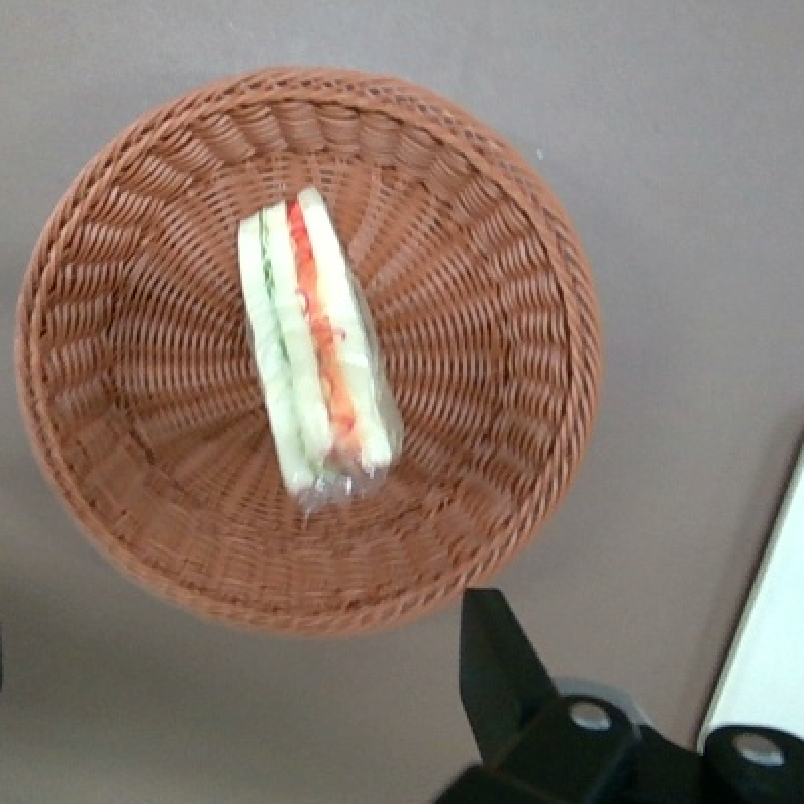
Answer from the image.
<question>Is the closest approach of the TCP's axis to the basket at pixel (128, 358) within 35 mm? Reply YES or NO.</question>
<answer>NO.</answer>
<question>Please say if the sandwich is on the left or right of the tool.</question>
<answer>Right, as far as I can tell.</answer>
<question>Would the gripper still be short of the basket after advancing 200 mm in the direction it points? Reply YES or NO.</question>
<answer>YES.</answer>
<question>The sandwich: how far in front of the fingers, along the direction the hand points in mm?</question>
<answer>184 mm forward.</answer>
